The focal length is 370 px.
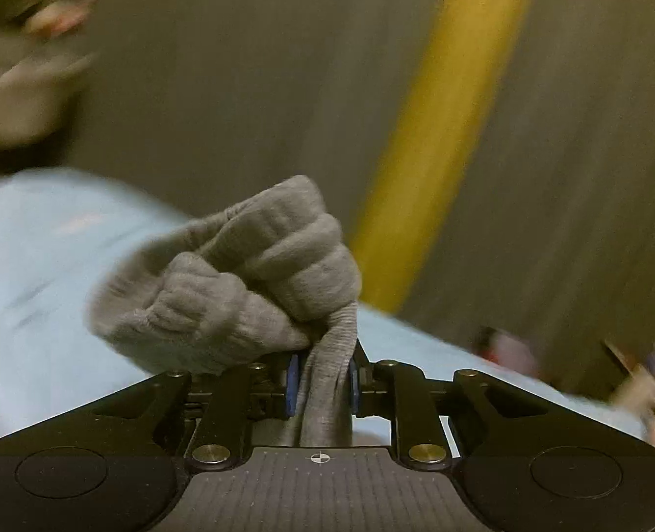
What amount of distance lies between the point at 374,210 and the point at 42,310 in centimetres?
106.3

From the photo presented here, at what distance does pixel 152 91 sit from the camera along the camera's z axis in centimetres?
117.4

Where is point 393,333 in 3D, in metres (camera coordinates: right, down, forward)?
(0.114, 0.116, 0.616)

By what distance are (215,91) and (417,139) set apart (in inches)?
28.61

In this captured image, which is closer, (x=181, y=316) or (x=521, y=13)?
(x=181, y=316)

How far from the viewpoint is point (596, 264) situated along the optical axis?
1.208 metres

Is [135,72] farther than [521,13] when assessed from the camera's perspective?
Yes

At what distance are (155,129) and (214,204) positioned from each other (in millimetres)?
388

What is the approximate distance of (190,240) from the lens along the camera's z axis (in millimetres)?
118

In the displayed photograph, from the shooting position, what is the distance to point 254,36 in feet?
3.532

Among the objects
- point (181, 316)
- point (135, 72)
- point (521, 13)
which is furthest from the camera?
point (135, 72)

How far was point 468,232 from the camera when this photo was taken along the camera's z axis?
1.245 metres

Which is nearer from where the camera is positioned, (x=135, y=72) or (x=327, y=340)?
(x=327, y=340)

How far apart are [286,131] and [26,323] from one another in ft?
3.480

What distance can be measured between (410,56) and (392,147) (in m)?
0.322

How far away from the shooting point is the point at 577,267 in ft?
4.035

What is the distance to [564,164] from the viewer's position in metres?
1.093

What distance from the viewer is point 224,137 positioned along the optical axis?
3.985 feet

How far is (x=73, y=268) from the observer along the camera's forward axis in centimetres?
37.9

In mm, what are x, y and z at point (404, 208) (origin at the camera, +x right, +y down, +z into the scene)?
(258, -194, 1203)

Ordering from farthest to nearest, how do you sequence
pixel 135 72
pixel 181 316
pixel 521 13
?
pixel 135 72 → pixel 521 13 → pixel 181 316

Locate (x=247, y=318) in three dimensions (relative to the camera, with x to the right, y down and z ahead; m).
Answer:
(-0.025, 0.016, 0.111)

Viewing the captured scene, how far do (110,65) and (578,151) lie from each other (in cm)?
186.2
